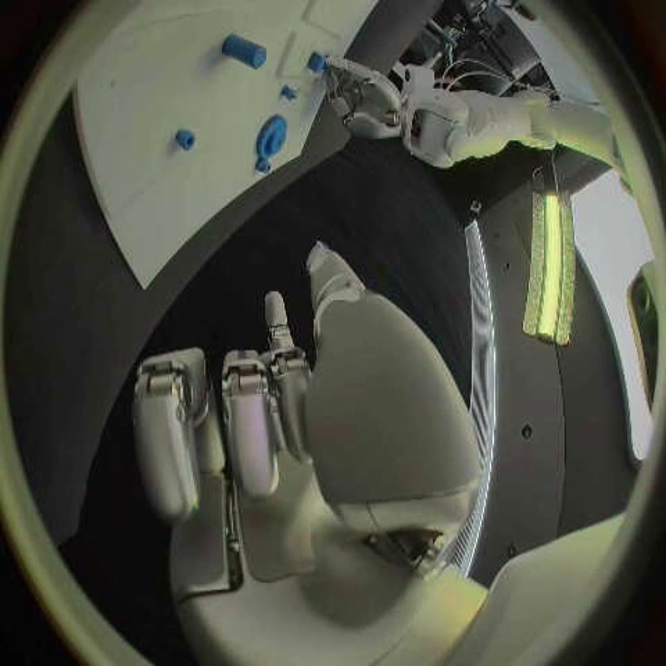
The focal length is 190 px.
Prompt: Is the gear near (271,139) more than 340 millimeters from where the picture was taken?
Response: no

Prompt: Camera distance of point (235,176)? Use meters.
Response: Looks like 0.226 meters.

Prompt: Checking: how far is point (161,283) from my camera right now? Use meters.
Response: Depth: 0.210 meters.

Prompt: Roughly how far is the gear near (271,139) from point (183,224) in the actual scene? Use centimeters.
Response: It comes to 15.9 centimeters.

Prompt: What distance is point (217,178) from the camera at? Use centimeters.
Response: It's roughly 19.2 centimeters from the lens.

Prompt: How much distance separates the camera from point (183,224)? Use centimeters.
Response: 18.6 centimeters.

